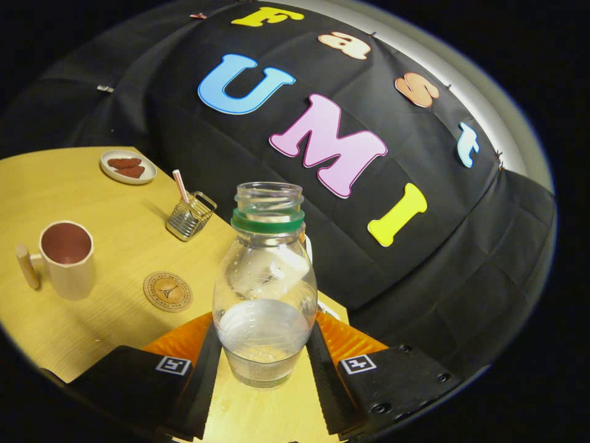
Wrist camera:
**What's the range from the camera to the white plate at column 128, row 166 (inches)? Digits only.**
17.9

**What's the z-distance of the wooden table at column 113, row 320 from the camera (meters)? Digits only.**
0.151

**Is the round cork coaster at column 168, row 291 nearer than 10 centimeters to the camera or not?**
No

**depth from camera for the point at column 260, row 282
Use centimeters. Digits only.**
8.6

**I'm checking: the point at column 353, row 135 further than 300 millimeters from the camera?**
Yes

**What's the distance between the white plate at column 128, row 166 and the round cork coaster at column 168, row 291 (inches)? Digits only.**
19.8

